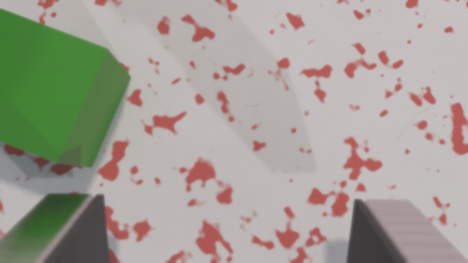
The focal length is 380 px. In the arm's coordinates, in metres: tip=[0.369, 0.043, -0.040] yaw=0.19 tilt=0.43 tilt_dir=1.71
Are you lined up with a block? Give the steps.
Block: at (55, 91)
Where the gripper would land: (227, 225)
Offset right in the image ≈ -0.047 m
Offset up in the image ≈ 0.038 m
Image right, in the arm's axes = (cos(yaw), sin(yaw)) = (cos(0.19), sin(0.19)) = (0.982, 0.189)
Image up, in the arm's axes = (-sin(yaw), cos(yaw)) = (-0.189, 0.982)
Move = offset right · image right + offset up · image up = -0.047 · (0.982, 0.189) + 0.038 · (-0.189, 0.982) = (-0.053, 0.028) m
Target = tip + move = (0.369, 0.043) + (-0.053, 0.028) = (0.316, 0.071) m
Length of the move = √((-0.053)² + 0.028²) = 0.060 m
Lined up (within 0.02 m)? 0.060 ≥ 0.02, so no
